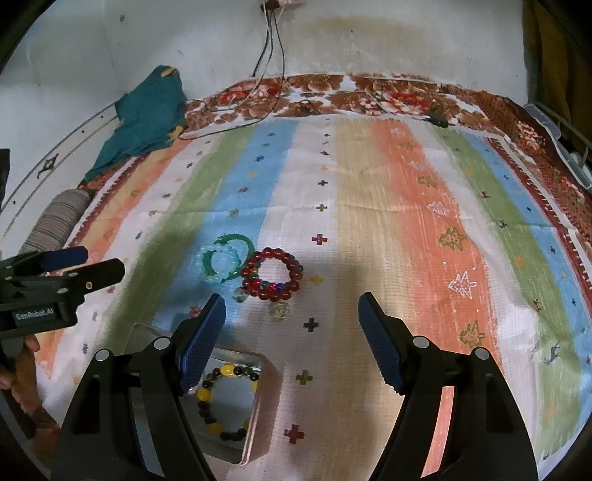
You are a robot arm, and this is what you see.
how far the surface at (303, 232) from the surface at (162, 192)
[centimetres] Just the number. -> 34.9
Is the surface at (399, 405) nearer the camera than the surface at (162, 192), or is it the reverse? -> surface at (399, 405)
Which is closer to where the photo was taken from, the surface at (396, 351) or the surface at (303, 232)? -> surface at (396, 351)
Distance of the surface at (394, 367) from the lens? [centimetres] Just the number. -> 6.7
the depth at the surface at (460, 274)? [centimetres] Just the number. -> 23.3
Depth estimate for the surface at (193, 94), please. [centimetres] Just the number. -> 84.8
